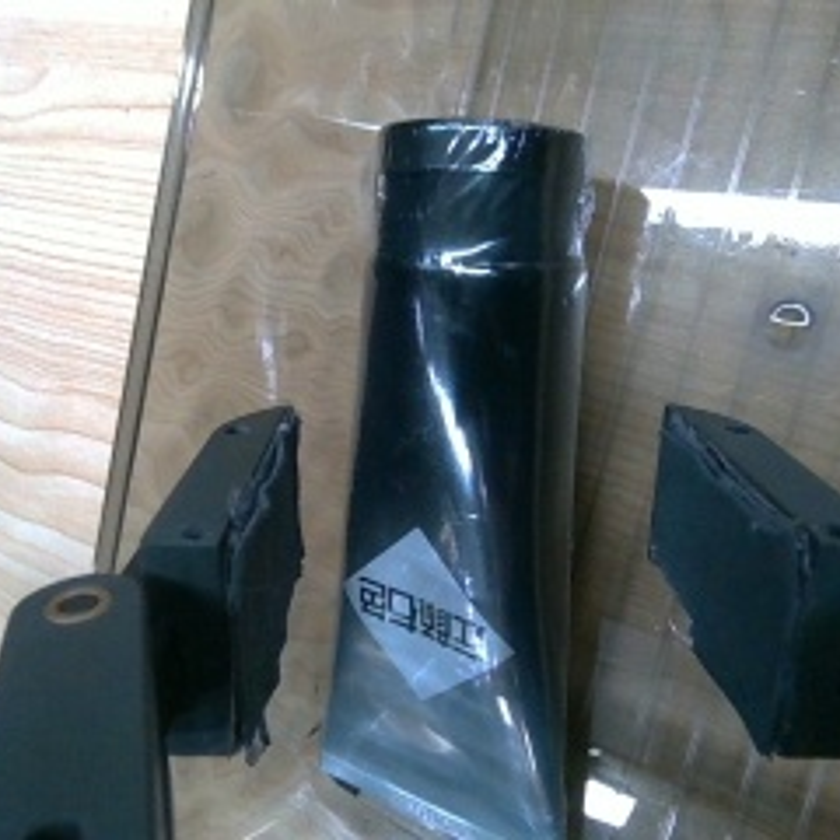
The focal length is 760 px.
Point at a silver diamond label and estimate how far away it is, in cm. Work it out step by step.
Location: (414, 610)
Edges: (376, 557), (468, 676)
Size in pixels = √((468 − 376)² + (676 − 557)²) = 150 px
True size ≈ 2.8 cm
Distance from the camera = focal length × true size / size in pixels = 760 × 2.8 / 150 = 14.2 cm
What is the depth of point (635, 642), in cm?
15.1
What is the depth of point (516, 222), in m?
0.123
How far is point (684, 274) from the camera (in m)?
0.144
